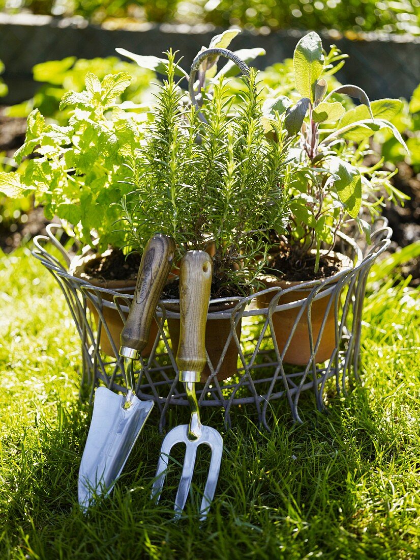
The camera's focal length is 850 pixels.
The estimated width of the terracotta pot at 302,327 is 10.4 cm.
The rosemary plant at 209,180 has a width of 18.5 cm.
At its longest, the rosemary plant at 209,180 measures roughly 27.8 cm.
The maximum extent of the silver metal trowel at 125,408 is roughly 31.5 cm.
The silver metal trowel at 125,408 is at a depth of 97.8 cm.
